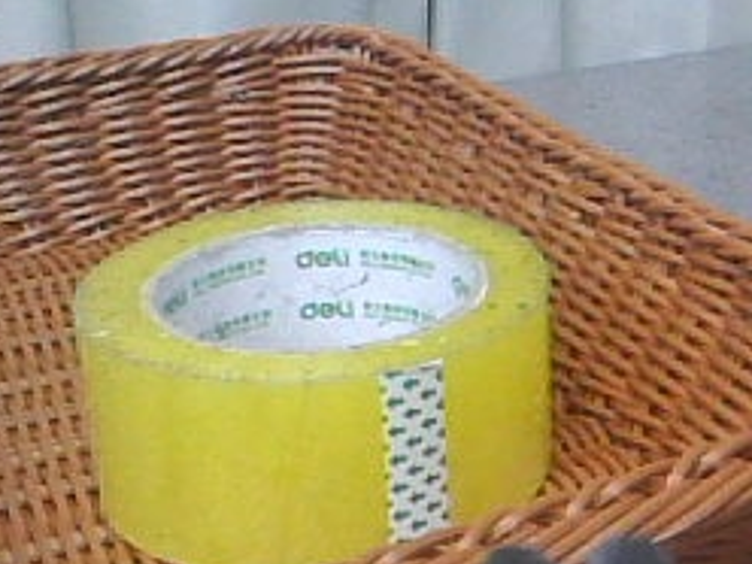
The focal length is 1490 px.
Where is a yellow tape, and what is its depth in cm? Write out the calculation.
Pixel: (313, 374)
Edges: (91, 416), (547, 352)
Size in pixels = √((547 − 91)² + (416 − 352)²) = 460 px
Actual size ≈ 10.1 cm
Depth = focal length × actual size ÷ size in pixels = 1490 × 10.1 ÷ 460 = 32.7 cm
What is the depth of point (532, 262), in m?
0.360
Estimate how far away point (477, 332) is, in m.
0.323
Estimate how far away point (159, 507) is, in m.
0.325
